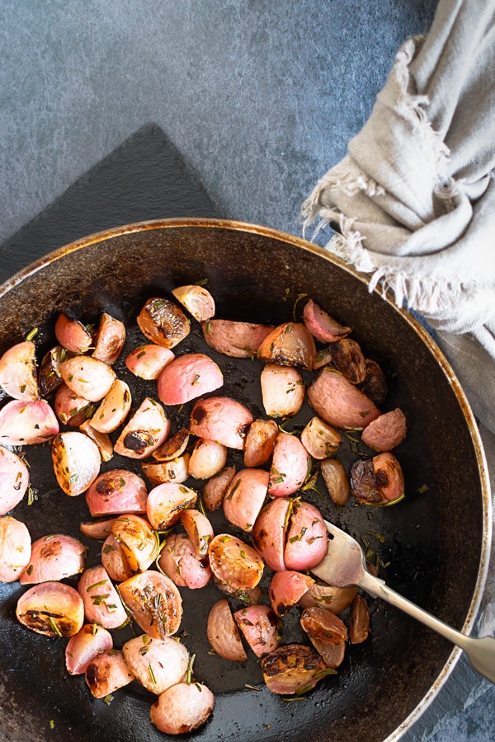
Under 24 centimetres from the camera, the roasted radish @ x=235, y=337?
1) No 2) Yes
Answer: 1
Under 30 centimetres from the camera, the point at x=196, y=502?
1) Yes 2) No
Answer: 2
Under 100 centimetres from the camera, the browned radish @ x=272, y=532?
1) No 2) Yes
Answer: 2
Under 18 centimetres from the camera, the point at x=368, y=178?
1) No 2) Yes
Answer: 1
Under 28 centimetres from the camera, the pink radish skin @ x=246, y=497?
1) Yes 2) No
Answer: 2
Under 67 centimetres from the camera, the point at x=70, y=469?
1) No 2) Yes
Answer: 2
